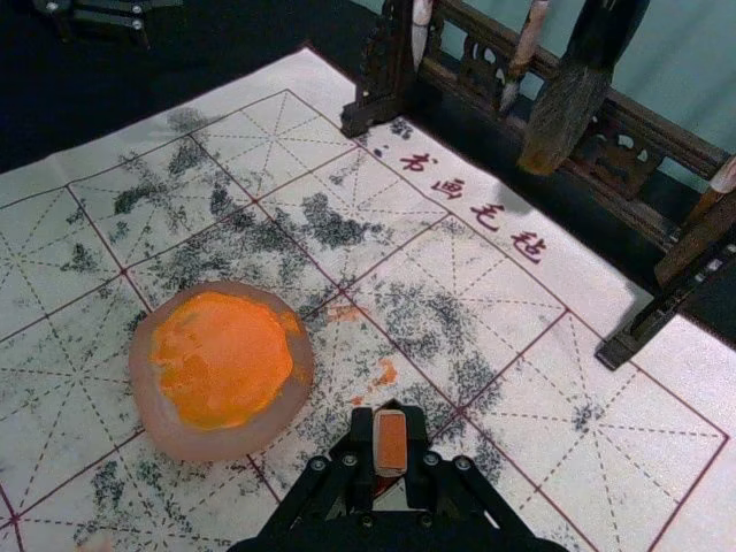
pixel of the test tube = No test tube in view.
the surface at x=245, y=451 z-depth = 22 centimetres.
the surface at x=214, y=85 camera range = 40 centimetres.
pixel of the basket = Not in frame.
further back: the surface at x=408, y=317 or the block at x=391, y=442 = The surface at x=408, y=317.
